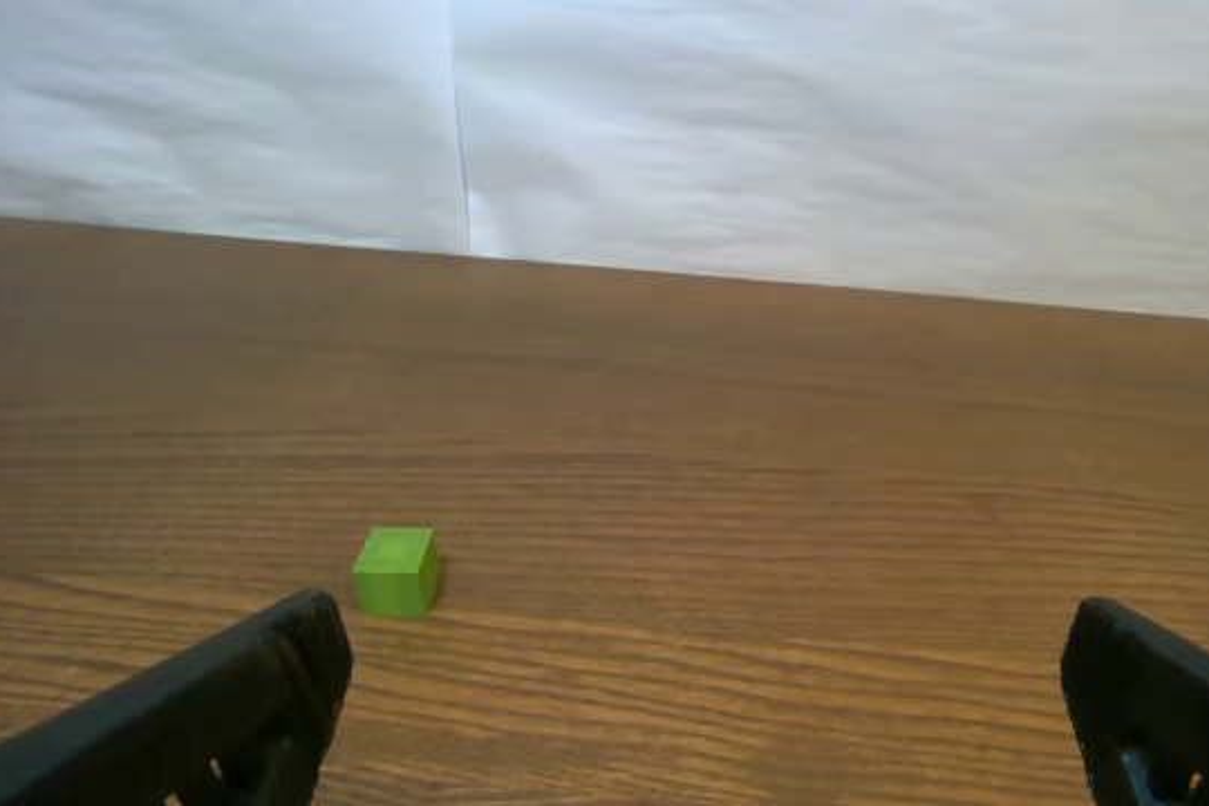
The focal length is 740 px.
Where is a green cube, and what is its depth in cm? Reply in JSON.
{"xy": [399, 569], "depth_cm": 30.0}
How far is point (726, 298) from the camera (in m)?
0.601
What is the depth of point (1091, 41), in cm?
52.1
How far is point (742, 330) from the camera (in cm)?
55.6
